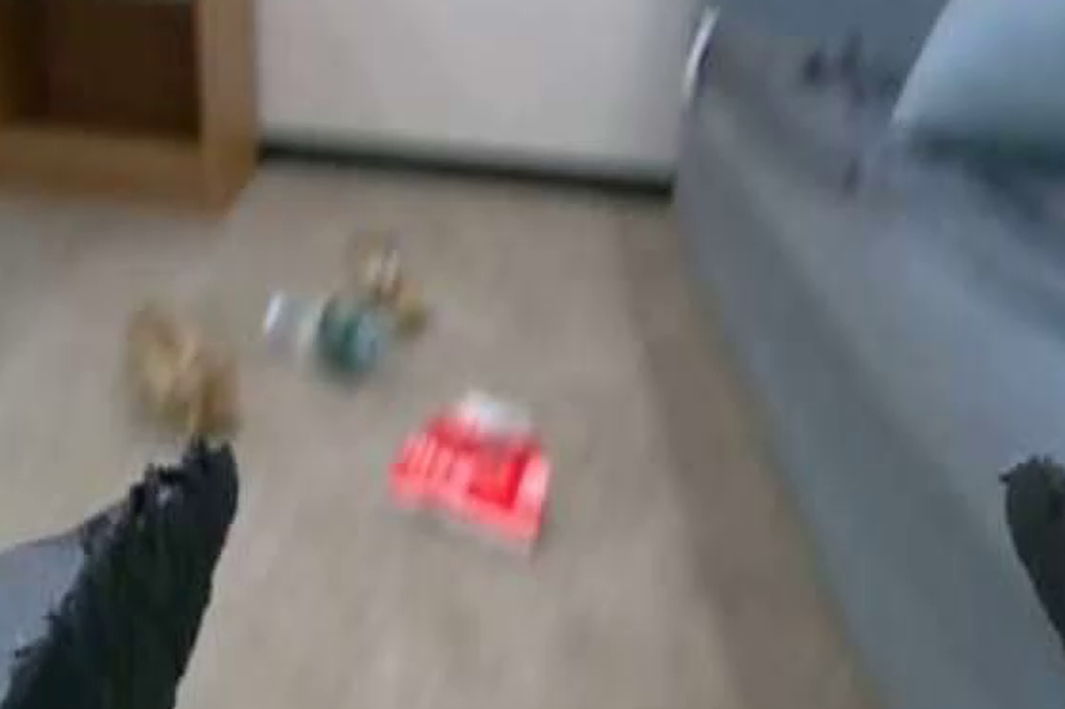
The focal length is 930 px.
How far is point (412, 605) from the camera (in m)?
0.811
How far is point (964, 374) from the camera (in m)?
0.585
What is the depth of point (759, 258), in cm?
109.9
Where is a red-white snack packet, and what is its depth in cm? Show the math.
Location: (475, 465)
Endpoints: (409, 437), (549, 488)
Apparent size = sqrt((549 - 409)^2 + (488 - 437)^2) = 149 px
Real size: about 15.2 cm
Distance from the camera = focal length * real size / apparent size = 930 * 15.2 / 149 = 94.9 cm
